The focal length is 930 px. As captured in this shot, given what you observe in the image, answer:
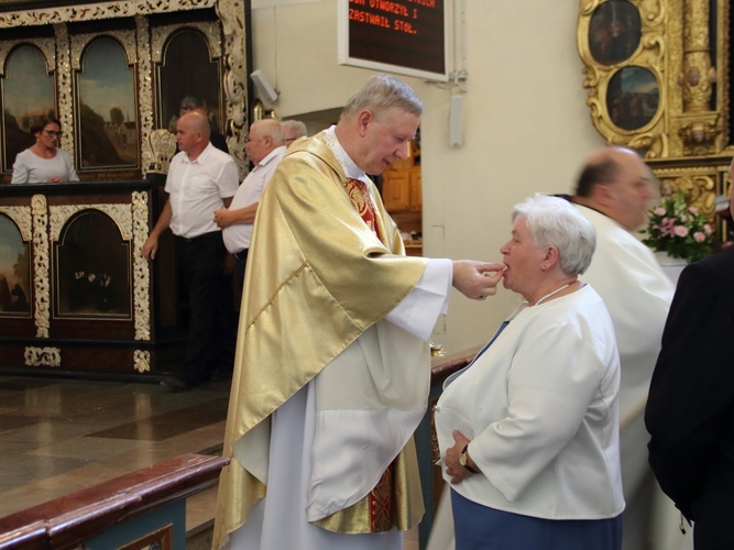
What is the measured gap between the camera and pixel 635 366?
286 centimetres

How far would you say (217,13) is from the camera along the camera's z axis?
7.41m

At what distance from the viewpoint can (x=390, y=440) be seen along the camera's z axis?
279cm

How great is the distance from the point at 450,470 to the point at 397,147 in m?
1.03

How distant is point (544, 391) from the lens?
2.14 meters

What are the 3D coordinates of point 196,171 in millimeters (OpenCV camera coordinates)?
(-1164, -710, 6301)

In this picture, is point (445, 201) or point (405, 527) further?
point (445, 201)

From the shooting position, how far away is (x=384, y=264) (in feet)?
8.70

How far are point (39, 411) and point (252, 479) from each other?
10.3ft

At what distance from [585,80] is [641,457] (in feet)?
13.9

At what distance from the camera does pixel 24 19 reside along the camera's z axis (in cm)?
791

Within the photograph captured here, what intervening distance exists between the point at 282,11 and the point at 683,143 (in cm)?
349

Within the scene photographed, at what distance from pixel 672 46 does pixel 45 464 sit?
15.9 ft

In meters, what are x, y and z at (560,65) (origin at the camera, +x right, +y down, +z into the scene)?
(1.43, -1.55, 6.86)

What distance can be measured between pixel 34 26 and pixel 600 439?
735cm

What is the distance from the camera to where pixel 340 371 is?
2716mm

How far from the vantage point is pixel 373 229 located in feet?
10.0

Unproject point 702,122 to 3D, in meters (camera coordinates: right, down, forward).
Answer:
(2.26, -1.03, 6.27)

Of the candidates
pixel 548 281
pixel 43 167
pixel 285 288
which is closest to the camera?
pixel 548 281

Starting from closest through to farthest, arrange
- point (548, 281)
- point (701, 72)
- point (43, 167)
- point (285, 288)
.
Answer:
point (548, 281) < point (285, 288) < point (701, 72) < point (43, 167)

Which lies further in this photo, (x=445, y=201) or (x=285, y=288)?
(x=445, y=201)

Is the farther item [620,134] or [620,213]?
[620,134]

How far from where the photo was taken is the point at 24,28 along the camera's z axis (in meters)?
8.22
